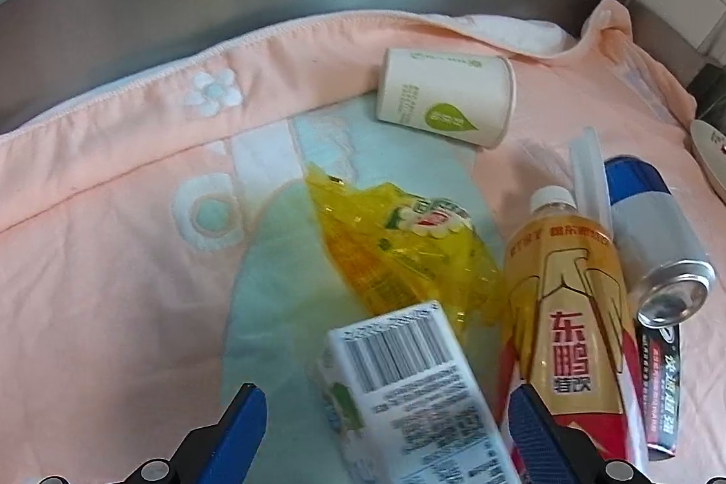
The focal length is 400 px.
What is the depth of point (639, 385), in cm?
13.9
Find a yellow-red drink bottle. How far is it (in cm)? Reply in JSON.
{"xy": [566, 321], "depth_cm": 15.5}
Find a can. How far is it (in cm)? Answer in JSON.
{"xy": [657, 244], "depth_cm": 18.3}
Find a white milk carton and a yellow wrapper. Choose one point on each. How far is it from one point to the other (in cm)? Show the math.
White milk carton: pixel (424, 437), depth: about 11.5 cm
Yellow wrapper: pixel (392, 250), depth: about 16.8 cm
Gap across the image: about 6.2 cm
Depth gap = 16.8 - 11.5 = 5.3 cm
Distance = sqrt(gap across the image^2 + depth gap^2) = sqrt(6.2^2 + 5.3^2) = 8.2 cm
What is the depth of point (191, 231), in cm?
19.2
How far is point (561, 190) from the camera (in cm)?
22.0
